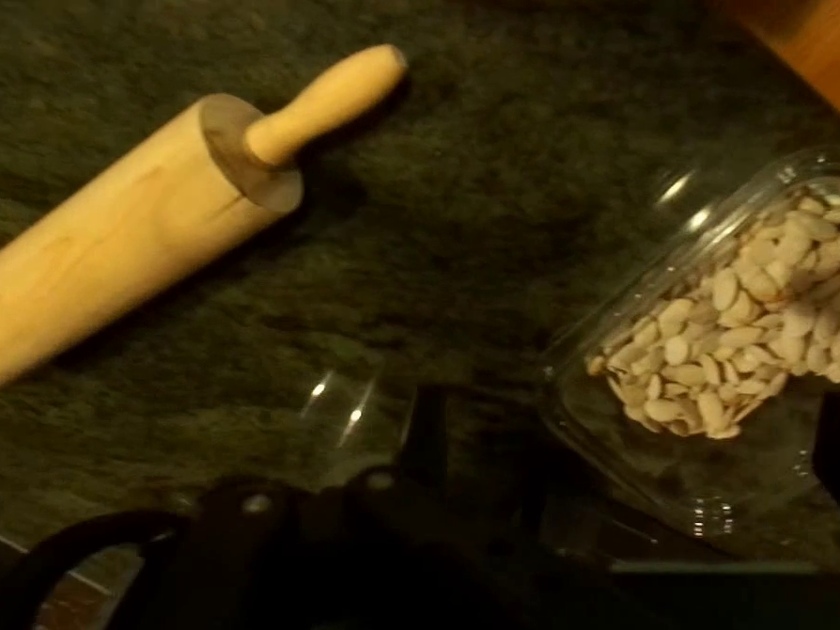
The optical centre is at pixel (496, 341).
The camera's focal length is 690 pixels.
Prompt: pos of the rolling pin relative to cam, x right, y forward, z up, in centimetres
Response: [-13.1, 30.6, 6.9]

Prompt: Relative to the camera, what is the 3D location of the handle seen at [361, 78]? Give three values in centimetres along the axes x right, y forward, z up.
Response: [-5.8, 29.2, 11.1]

